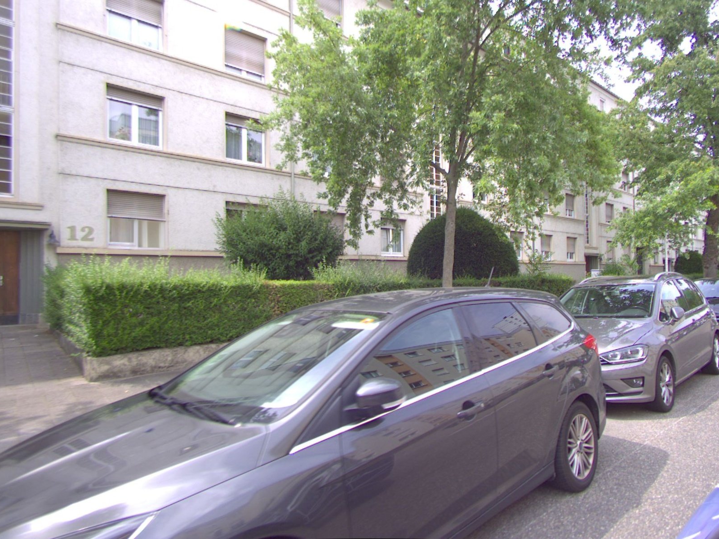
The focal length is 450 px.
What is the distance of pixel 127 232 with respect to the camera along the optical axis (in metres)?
14.1

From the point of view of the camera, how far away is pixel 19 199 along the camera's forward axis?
12.2 m

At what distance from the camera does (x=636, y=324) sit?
511 cm

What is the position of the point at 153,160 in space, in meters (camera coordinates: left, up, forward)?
(6.39, 3.25, 14.01)

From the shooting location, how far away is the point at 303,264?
37.8ft

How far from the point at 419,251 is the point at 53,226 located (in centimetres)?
1106

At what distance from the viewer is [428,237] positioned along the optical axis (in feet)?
51.6

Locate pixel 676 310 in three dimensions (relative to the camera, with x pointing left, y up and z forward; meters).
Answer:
(-4.02, -0.50, 5.53)

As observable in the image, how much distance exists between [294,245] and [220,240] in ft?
8.17

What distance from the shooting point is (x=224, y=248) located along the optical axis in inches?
475

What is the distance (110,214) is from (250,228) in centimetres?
512

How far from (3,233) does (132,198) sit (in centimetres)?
325

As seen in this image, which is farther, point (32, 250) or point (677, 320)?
point (32, 250)

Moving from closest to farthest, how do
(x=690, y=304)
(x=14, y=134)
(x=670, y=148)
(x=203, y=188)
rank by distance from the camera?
1. (x=690, y=304)
2. (x=14, y=134)
3. (x=203, y=188)
4. (x=670, y=148)

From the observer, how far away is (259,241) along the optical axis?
11257mm

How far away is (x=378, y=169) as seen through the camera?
10.0 meters

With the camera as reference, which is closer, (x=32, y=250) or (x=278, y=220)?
(x=278, y=220)

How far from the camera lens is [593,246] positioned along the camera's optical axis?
33.3m

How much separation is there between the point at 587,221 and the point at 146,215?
30.1 metres

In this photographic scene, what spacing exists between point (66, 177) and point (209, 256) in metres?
4.44

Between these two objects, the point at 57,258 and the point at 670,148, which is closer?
the point at 57,258

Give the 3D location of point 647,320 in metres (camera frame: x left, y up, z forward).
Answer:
(-3.43, -0.58, 5.20)

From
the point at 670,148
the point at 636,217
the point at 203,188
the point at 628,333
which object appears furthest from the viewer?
the point at 670,148
